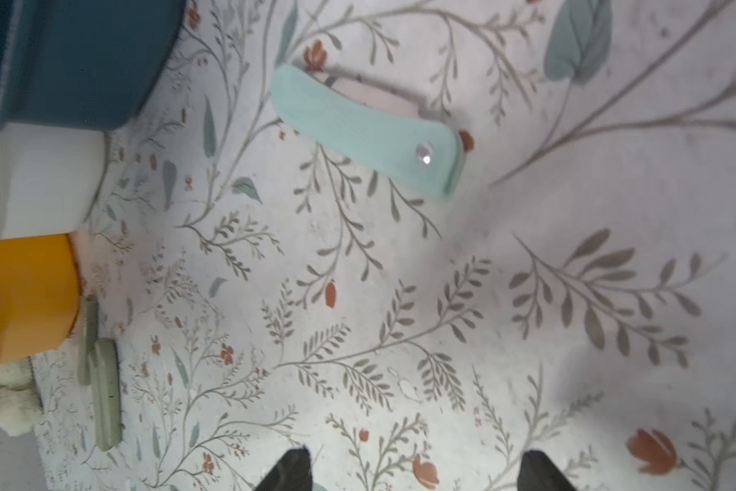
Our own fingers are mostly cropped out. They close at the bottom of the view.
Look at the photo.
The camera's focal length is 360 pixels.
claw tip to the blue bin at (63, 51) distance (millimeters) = 251
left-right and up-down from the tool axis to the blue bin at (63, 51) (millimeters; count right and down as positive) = (-180, -100)
